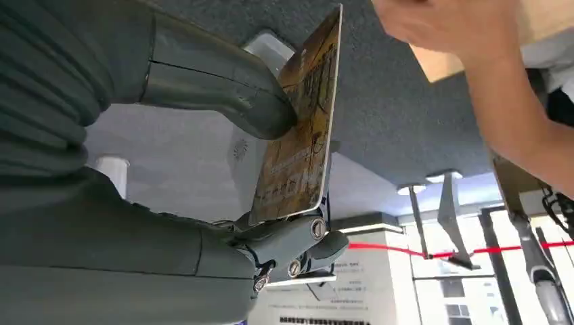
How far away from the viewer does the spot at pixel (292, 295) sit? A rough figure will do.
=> 4.8 m
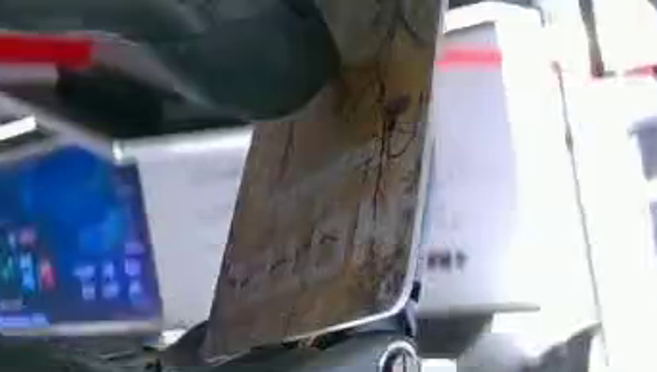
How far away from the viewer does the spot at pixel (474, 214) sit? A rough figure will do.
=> 4.9 m
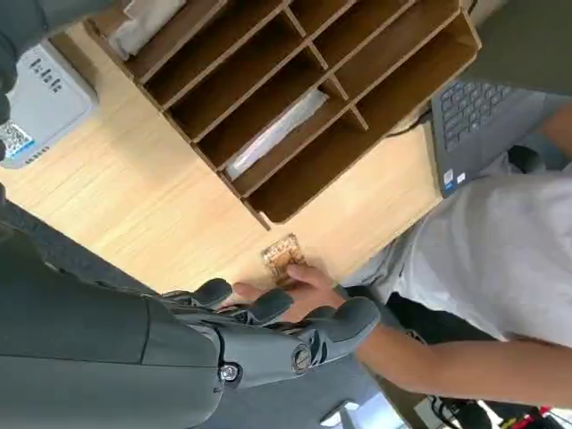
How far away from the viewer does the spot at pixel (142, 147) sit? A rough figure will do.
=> 0.3 m
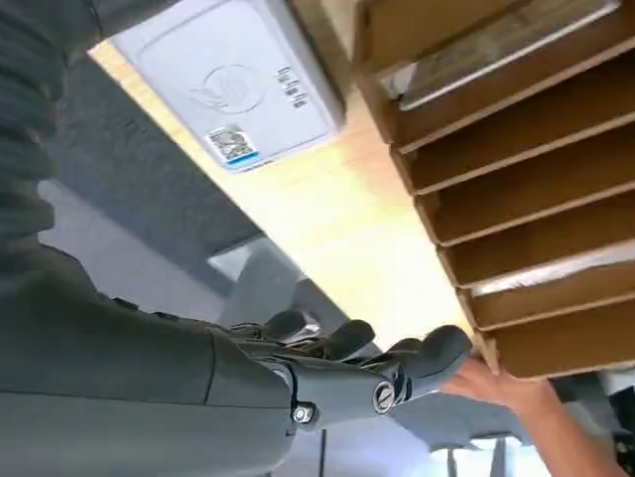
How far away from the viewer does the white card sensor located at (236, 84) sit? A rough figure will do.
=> 0.2 m
